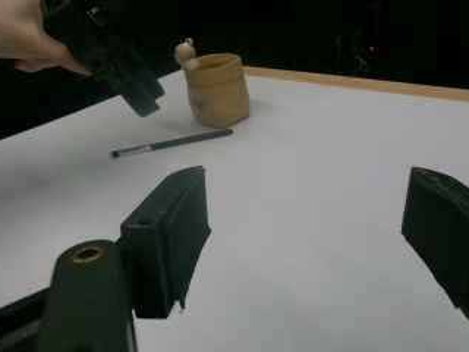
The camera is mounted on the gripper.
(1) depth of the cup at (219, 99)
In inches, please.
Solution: 15.4
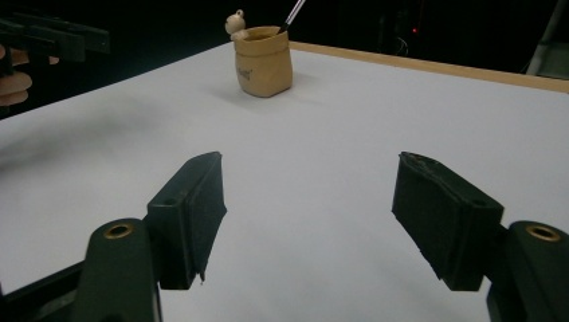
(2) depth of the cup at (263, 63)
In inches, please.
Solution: 14.7
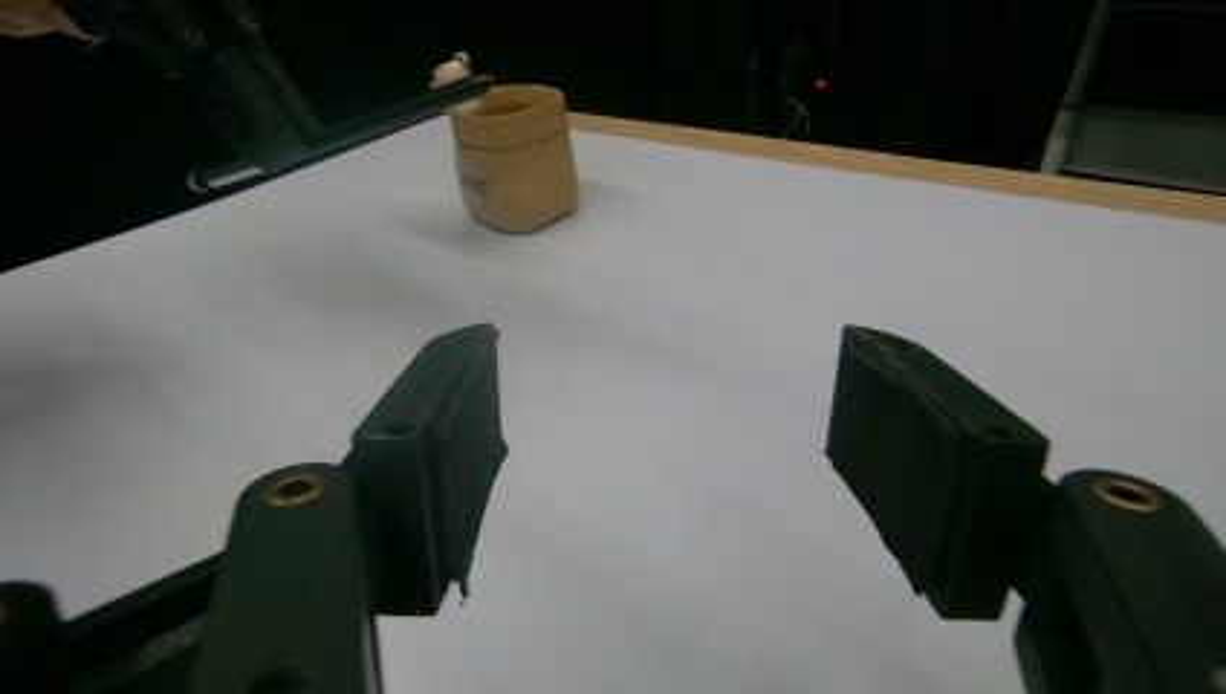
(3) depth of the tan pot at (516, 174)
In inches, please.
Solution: 15.2
